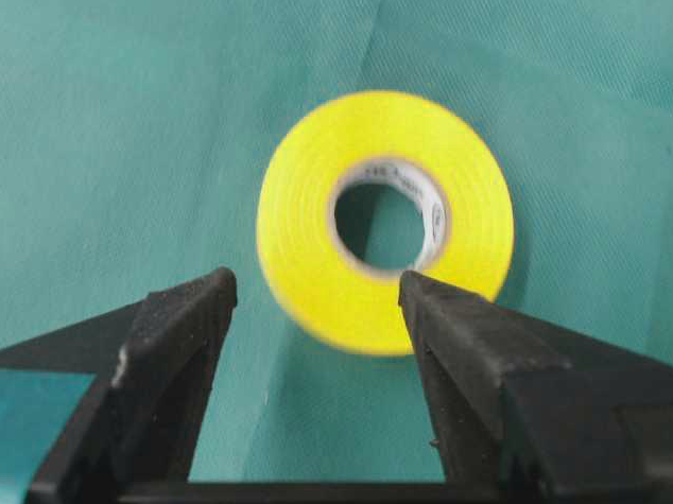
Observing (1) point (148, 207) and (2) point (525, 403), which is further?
(1) point (148, 207)

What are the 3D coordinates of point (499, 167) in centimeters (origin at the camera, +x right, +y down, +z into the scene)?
(5.3, -2.8, 22.7)

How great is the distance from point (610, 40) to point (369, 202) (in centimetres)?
10.8

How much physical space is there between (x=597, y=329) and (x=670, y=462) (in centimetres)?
15.0

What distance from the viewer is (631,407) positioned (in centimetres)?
8.0

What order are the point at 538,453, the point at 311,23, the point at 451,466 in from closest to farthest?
1. the point at 538,453
2. the point at 451,466
3. the point at 311,23

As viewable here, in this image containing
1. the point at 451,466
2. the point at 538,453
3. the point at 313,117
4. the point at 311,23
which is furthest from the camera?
the point at 311,23

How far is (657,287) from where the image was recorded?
228mm

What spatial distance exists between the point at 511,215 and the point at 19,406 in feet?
0.507

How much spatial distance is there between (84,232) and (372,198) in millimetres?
87

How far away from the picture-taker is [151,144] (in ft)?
0.687

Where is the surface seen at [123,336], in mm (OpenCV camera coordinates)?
(-32, 13, 103)

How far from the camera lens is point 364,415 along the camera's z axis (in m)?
0.204

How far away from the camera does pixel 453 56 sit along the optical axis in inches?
9.18

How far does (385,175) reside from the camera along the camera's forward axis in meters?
0.212

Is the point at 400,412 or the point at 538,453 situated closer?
the point at 538,453

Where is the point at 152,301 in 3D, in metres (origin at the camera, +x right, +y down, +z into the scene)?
(-0.033, 0.009, 0.122)

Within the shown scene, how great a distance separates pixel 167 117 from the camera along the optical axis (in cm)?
21.2

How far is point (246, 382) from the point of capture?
7.87 inches

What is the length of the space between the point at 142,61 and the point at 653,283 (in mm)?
179

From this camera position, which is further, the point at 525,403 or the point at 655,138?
the point at 655,138

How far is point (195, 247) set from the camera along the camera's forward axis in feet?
0.674
